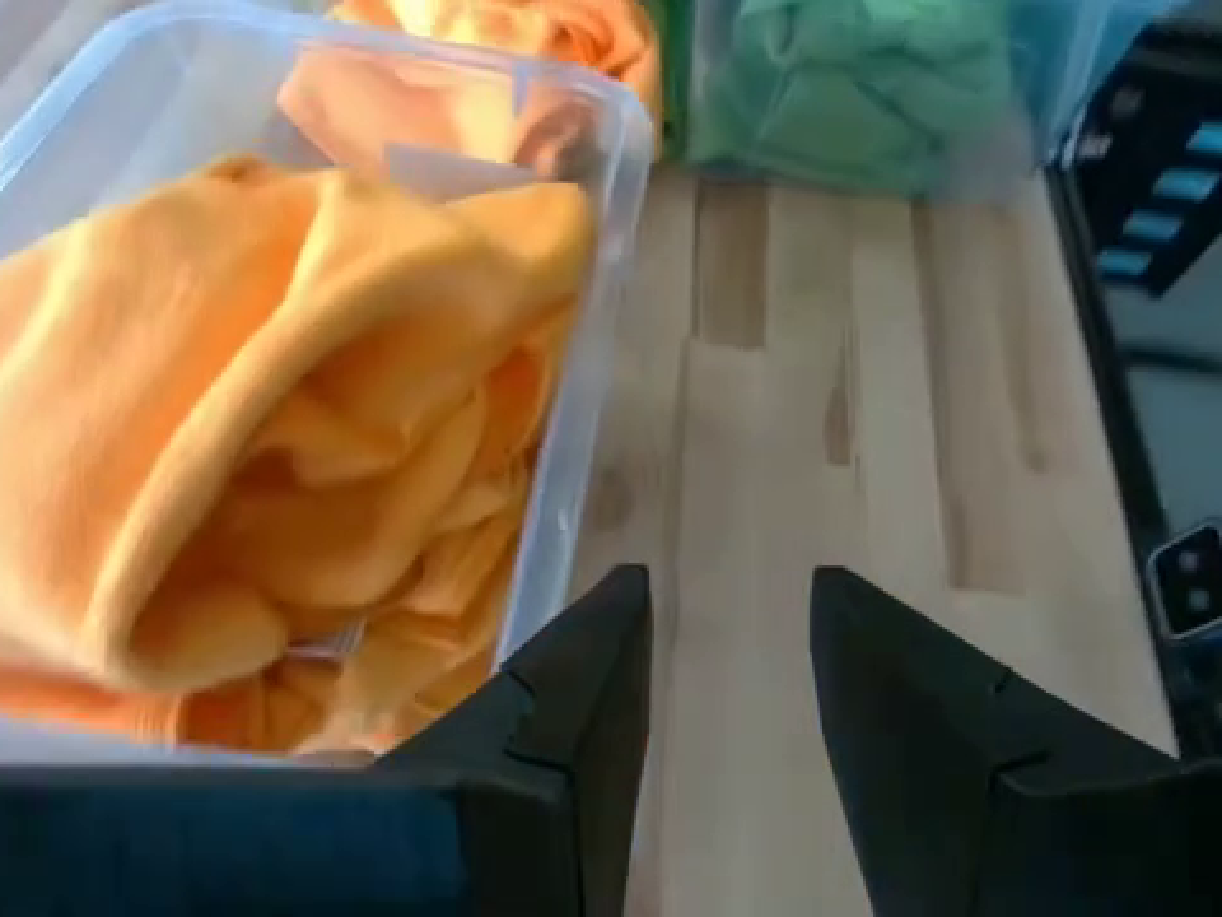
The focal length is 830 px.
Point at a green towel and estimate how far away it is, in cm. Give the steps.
Pixel: (854, 85)
Opposite edges: (698, 96), (1009, 96)
Size in the image = 1009 - 698 = 311 px
Real size ≈ 17.2 cm
Distance = focal length * real size / size in the image = 830 * 17.2 / 311 = 45.9 cm
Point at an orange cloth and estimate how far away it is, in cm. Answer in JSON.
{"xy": [210, 408], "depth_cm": 17.7}
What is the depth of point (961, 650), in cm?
8.0
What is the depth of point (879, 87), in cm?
44.2
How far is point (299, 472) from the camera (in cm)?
20.2
